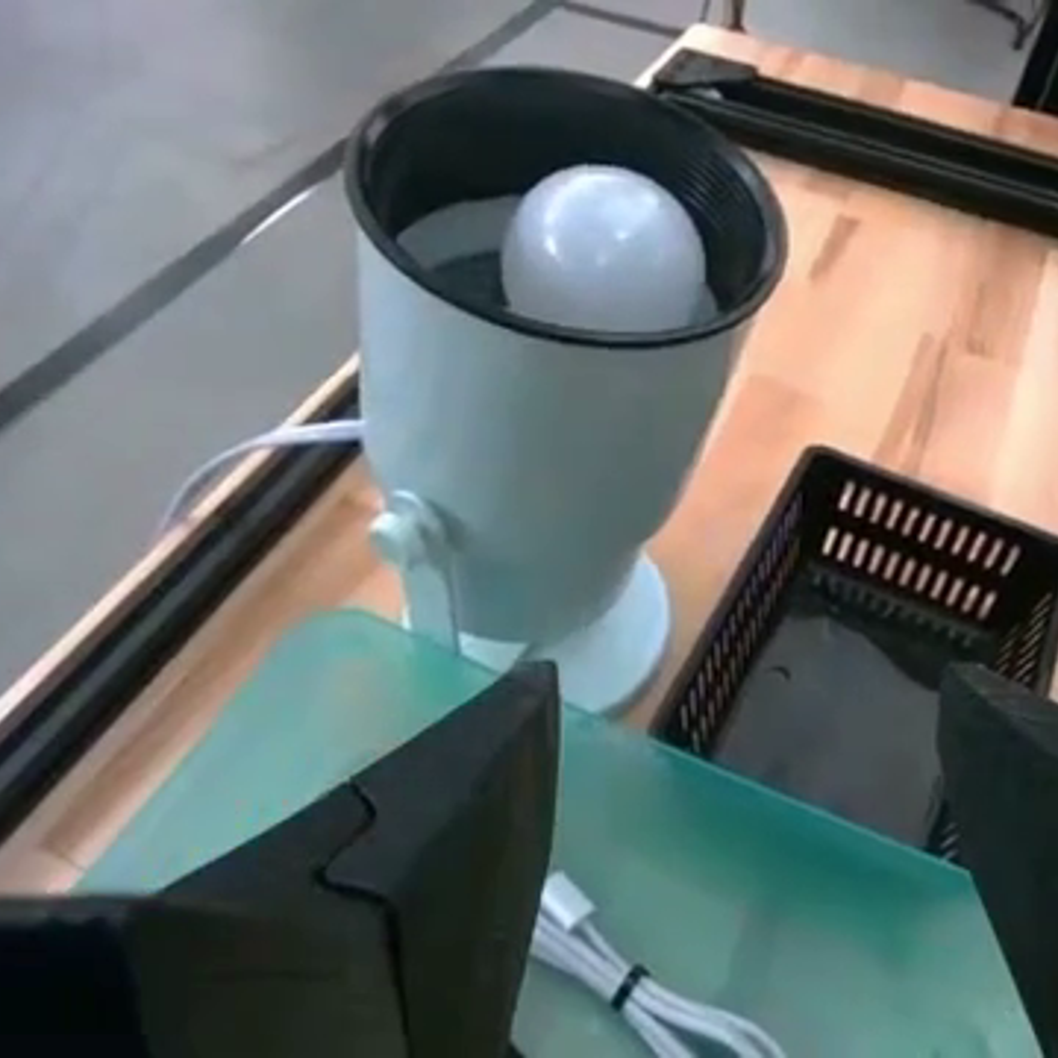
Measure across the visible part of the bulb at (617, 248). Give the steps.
Actual span: about 5.2 cm
Endpoints: (504, 248), (700, 248)
Apparent span = 700 - 504 = 196 px
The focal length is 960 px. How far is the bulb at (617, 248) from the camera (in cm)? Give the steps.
Distance from the camera = focal length * actual span / apparent span = 960 * 5.2 / 196 = 25.5 cm
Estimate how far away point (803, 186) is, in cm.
62.1
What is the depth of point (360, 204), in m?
0.217
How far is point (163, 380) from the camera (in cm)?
162.8
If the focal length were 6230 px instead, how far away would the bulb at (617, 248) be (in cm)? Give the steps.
Distance from the camera = focal length * actual span / apparent span = 6230 * 5.2 / 196 = 165.3 cm
